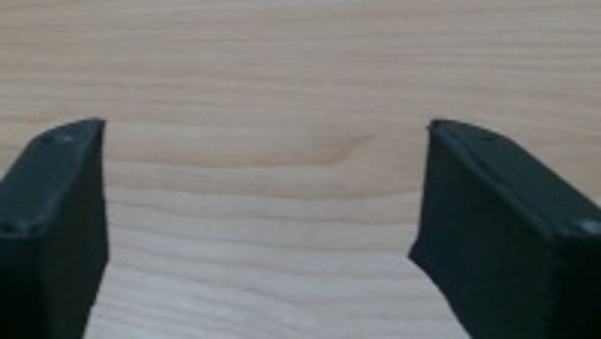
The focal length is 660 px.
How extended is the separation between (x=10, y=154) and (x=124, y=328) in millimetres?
100

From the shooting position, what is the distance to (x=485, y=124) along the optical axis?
23.9 centimetres

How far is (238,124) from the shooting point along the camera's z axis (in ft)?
0.836

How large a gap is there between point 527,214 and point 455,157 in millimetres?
17

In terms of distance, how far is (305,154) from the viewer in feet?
0.796

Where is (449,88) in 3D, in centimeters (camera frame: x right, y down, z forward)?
(5.4, -3.0, 25.0)

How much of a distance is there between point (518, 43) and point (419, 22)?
0.039 metres

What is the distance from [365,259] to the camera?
0.217 meters

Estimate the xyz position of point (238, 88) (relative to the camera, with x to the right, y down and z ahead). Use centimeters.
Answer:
(-2.6, -3.3, 26.6)

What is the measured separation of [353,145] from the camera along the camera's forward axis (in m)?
0.242

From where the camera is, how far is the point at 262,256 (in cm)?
22.2

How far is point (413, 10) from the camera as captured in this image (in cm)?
27.5

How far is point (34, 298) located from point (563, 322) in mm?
58

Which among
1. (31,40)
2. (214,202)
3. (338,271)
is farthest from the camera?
(31,40)

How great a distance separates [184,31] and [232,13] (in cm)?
2.3

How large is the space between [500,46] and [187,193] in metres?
0.131

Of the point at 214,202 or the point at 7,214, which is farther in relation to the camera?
the point at 214,202

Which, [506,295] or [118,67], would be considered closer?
[506,295]

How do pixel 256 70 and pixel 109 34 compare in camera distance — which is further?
pixel 109 34

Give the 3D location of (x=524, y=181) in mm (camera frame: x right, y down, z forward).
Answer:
(27, 1, 85)

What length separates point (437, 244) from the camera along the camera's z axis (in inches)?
3.96

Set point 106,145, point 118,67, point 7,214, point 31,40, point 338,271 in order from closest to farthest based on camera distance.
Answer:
point 7,214 < point 338,271 < point 106,145 < point 118,67 < point 31,40

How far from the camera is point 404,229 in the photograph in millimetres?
221
